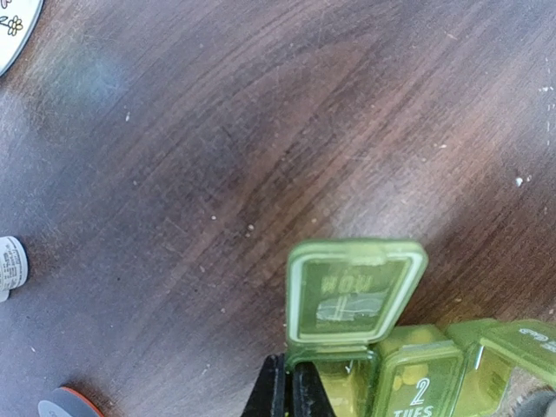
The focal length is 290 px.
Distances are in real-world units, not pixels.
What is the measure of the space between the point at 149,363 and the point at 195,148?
10.1 cm

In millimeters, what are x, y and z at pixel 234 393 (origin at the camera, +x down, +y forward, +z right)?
(79, 114, -23)

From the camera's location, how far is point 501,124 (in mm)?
93

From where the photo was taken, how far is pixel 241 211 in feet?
0.347

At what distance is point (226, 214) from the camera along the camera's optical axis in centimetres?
10.6

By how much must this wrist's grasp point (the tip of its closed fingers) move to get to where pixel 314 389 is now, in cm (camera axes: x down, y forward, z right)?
(-0.6, -2.3, 0.7)

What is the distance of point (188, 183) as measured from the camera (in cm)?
10.7

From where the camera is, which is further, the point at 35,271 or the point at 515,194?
the point at 35,271

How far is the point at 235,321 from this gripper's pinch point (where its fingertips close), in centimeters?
2.9

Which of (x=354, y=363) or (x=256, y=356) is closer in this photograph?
(x=354, y=363)

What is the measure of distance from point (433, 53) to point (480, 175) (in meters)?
0.052

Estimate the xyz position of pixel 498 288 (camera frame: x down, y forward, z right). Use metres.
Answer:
(0.030, 0.099, 0.090)

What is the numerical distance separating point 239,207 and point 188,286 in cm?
3.9

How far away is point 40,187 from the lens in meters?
0.115

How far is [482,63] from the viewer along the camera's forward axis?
91mm

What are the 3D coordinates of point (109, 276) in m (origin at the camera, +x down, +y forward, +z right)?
(0.027, 0.114, -0.080)

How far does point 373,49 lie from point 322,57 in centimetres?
2.0

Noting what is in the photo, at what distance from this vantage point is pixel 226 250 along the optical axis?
0.353 feet

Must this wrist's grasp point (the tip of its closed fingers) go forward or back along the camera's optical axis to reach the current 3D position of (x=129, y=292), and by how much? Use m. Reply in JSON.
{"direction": "forward", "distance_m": 0.021}

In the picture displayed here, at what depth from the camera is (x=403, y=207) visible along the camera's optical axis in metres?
0.100

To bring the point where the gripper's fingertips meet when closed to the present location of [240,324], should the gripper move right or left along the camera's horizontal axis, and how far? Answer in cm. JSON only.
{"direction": "left", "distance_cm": 1.9}

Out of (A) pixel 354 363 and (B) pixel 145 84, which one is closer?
(A) pixel 354 363

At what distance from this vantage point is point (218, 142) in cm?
10.4

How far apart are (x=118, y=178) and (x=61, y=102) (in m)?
0.059

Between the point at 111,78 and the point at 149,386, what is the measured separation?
0.483 feet
